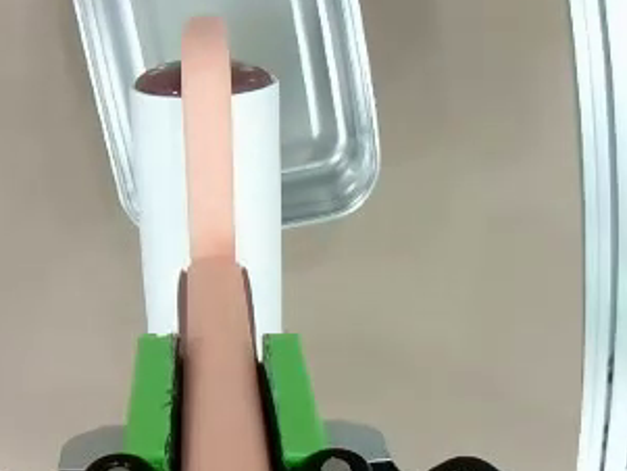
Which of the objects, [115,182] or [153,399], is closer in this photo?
[153,399]

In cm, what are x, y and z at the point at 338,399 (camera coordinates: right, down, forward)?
(1.7, 10.2, 46.6)

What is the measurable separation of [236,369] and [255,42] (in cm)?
27.7

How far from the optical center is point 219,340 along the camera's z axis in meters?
0.148

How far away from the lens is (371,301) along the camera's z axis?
445mm

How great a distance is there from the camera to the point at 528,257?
44.1 cm

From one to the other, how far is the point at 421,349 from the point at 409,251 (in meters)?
0.065

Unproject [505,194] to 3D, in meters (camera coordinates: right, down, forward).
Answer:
(0.111, -0.022, 0.427)

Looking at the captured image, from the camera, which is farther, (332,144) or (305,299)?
(305,299)

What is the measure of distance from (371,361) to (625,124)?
0.945 ft

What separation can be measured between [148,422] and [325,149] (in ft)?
0.968

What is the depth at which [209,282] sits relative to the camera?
163 millimetres

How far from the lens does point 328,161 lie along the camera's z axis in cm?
40.7

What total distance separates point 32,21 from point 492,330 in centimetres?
32.3

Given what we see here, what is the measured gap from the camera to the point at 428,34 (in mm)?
393

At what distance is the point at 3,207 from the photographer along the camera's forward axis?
412 millimetres

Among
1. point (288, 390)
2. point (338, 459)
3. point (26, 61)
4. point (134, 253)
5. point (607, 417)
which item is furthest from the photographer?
point (607, 417)

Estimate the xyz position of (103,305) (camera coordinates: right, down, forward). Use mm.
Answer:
(-124, 43, 436)

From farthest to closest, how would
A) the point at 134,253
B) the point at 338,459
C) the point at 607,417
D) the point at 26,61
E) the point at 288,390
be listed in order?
1. the point at 607,417
2. the point at 134,253
3. the point at 26,61
4. the point at 288,390
5. the point at 338,459

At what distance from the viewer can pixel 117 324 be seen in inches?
17.37

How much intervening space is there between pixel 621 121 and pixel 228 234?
1.578 ft

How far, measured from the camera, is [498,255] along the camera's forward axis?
1.441 feet

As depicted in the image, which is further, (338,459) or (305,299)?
(305,299)
